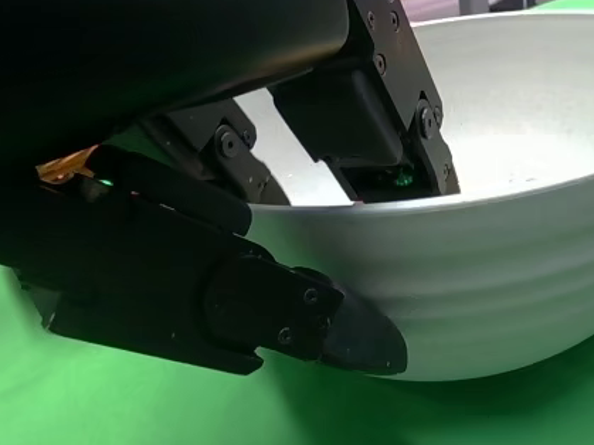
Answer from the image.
- So which is further, the bowl at (x=536, y=261) or pixel (x=363, y=390)?
- pixel (x=363, y=390)
- Can you tell how far pixel (x=584, y=370) is from the camera?
- 18.2 centimeters
- How far is the bowl at (x=536, y=261) from pixel (x=287, y=234)?
- 6.5 centimeters
- Depth comparison between pixel (x=590, y=183) and pixel (x=95, y=403): which is farther?
- pixel (x=95, y=403)
- Compute the depth of pixel (x=515, y=234) in camera coordinates.
- 12.9 centimeters
- Guess how far pixel (x=287, y=234) is from the lens.
- 14.9 centimeters
- how far away is pixel (x=515, y=234) from pixel (x=590, y=183)
- 2.1 centimeters
- Length of the straight line joining pixel (x=584, y=370) and pixel (x=175, y=376)?
- 15.5 centimeters
